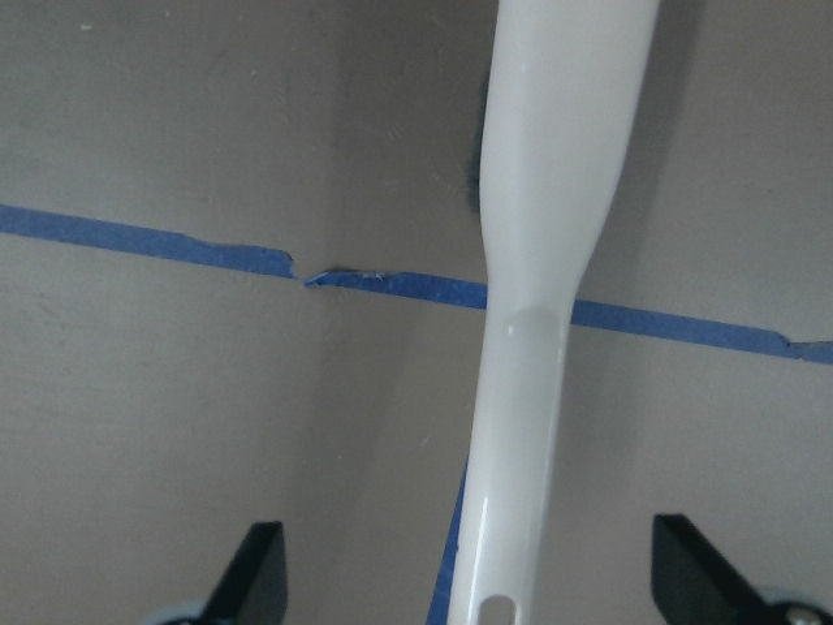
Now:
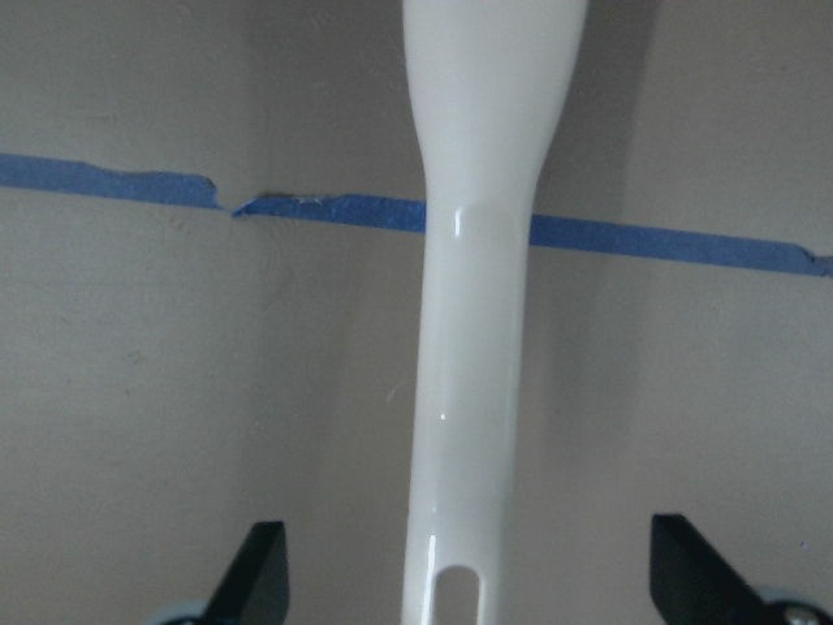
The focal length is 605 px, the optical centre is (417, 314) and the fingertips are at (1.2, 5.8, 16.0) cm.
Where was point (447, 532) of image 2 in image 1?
[491, 569]
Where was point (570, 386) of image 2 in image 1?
[580, 442]
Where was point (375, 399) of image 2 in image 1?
[411, 444]
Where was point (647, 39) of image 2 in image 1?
[661, 162]
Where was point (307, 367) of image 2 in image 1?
[355, 415]
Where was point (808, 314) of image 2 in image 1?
[783, 390]
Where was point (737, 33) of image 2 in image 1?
[734, 161]
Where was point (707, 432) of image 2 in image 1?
[695, 486]
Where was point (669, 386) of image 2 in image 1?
[664, 445]
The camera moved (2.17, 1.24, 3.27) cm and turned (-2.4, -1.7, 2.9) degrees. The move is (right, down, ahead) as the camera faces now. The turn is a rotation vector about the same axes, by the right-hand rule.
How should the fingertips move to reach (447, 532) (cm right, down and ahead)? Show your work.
Same point in image 1: (491, 569)
Lens distortion: small
With the camera's turn undone = (491, 569) rotated by (2.4, 1.7, -2.9) degrees = (520, 536)
Shift in x = 520 - 447 = 73 px
Pixels from centre = 520 - 417 = 103 px
Depth = (focal length × move right - pixels from centre × move ahead) / shift = (605 × 2.17 - 103 × 3.27) / 73 = (1312.85 - 336.81) / 73 = 976.04 / 73 = 13.4 cm
Right of the camera = (x - centre x) × depth / focal length = (447 - 417) × 13.4 / 605 = 0.7 cm
Down from the camera = (y - centre y) × depth / focal length = (532 - 314) × 13.4 / 605 = 4.8 cm
From the fingertips = (right, down, depth) - fingertips = (0.7, 4.8, 13.4) - (1.2, 5.8, 16.0) = (-0.5, -1.0, -2.6) cm
Between the fingers? maybe
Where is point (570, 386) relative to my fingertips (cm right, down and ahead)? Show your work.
Same point in image 1: (580, 442)
Lens distortion: small
With the camera's turn undone = (580, 442) rotated by (2.4, 1.7, -2.9) degrees = (604, 408)
Shift in x = 604 - 570 = 34 px
Pixels from centre = 604 - 417 = 187 px
Depth = (focal length × move right - pixels from centre × move ahead) / shift = (605 × 2.17 - 187 × 3.27) / 34 = (1312.85 - 611.49) / 34 = 701.36 / 34 = 20.6 cm
Right of the camera = (x - centre x) × depth / focal length = (570 - 417) × 20.6 / 605 = 5.2 cm
Down from the camera = (y - centre y) × depth / focal length = (386 - 314) × 20.6 / 605 = 2.5 cm
From the fingertips = (right, down, depth) - fingertips = (5.2, 2.5, 20.6) - (1.2, 5.8, 16.0) = (4.0, -3.3, 4.6) cm
Between the fingers? no
